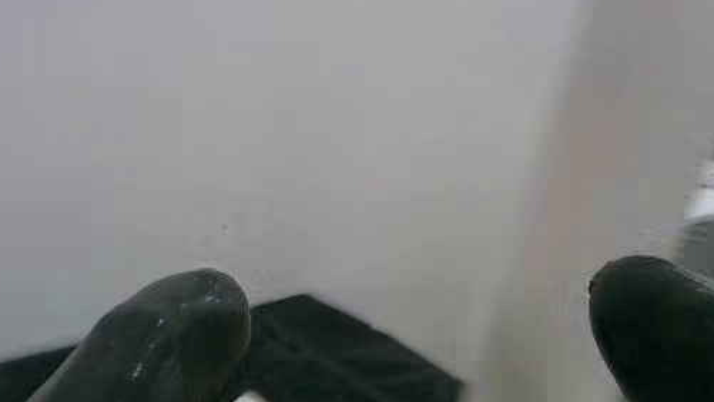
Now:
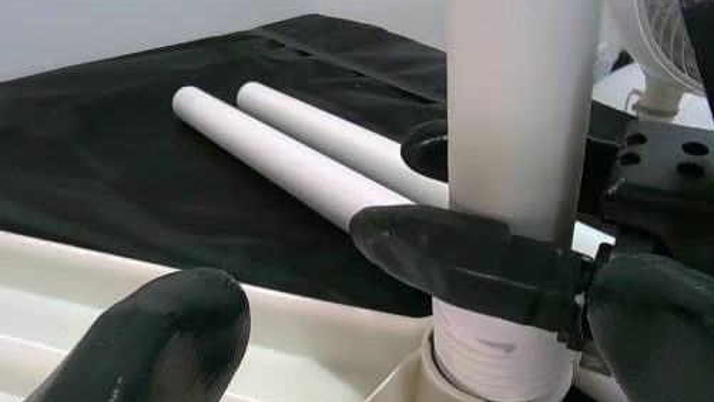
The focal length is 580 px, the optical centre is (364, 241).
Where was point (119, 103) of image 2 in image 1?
hidden
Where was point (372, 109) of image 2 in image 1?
out of view
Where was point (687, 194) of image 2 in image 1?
out of view
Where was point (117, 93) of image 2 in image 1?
hidden
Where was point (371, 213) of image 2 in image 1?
out of view
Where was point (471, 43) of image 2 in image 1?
out of view
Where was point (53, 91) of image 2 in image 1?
hidden
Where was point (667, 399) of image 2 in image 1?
on the gripper
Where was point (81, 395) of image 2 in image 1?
on the gripper
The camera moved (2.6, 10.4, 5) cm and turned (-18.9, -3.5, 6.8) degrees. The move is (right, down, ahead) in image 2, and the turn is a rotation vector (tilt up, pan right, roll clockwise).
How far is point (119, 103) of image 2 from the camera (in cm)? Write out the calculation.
Match in image 1: hidden, so can't triangulate
Depth ≈ 47.7 cm
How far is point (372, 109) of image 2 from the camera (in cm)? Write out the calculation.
Match in image 1: out of view, so can't triangulate
Depth ≈ 50.2 cm
